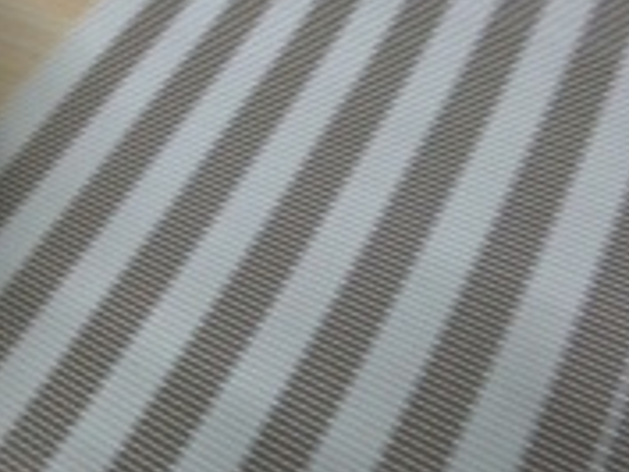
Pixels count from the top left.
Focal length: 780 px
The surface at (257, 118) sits 0.195 m from the camera.
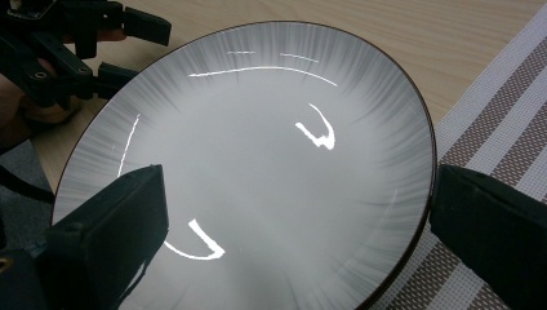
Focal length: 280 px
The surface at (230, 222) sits 0.159 m from the camera.
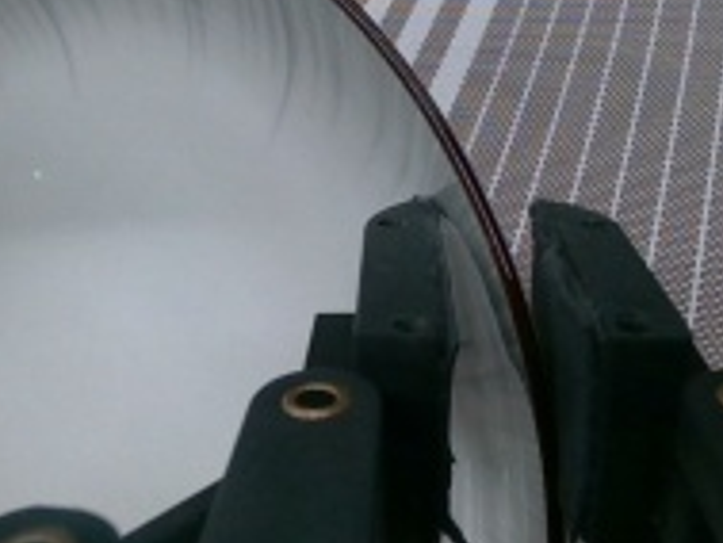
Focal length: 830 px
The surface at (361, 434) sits 0.067 m from the camera.
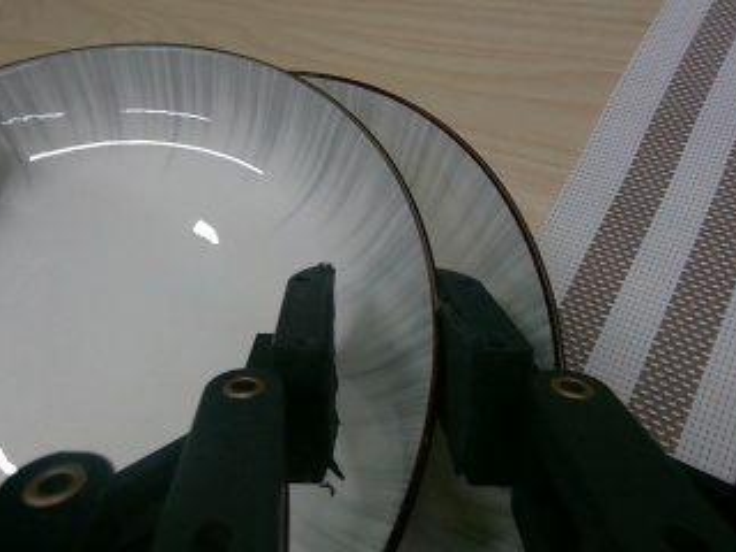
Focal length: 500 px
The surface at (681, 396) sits 0.118 m from the camera.
